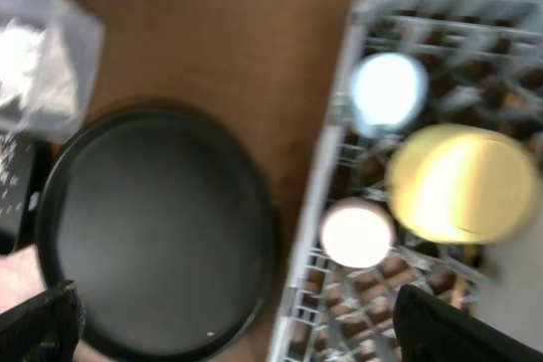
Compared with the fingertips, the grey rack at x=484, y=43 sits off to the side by 27 centimeters right.
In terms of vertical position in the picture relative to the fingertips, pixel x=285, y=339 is further down.
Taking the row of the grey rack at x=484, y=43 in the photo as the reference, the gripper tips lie below it.
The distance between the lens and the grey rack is 36 centimeters.
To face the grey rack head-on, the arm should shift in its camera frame up.
